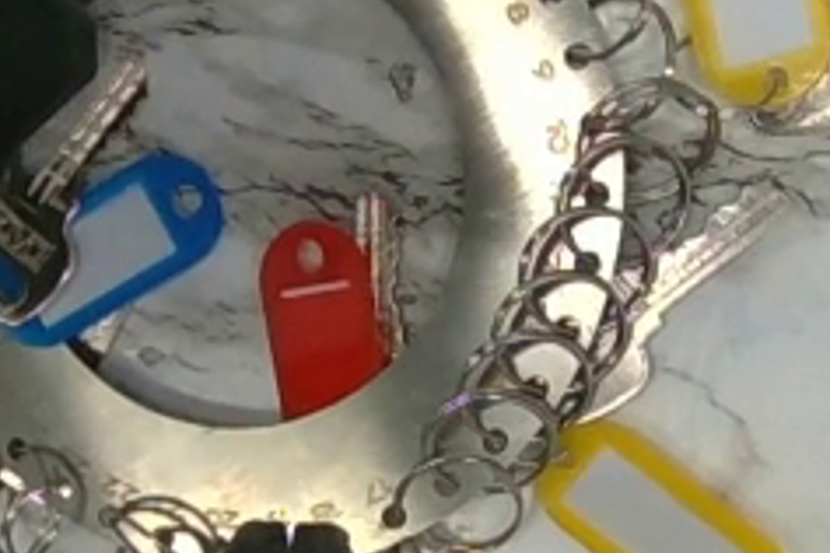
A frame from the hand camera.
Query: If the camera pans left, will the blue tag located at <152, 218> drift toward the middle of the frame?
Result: yes
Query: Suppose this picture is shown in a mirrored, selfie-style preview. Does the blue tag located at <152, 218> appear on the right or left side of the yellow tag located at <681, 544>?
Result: right
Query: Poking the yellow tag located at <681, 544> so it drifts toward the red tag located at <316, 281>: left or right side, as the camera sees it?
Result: right
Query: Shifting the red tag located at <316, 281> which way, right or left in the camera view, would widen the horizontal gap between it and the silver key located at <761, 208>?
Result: left
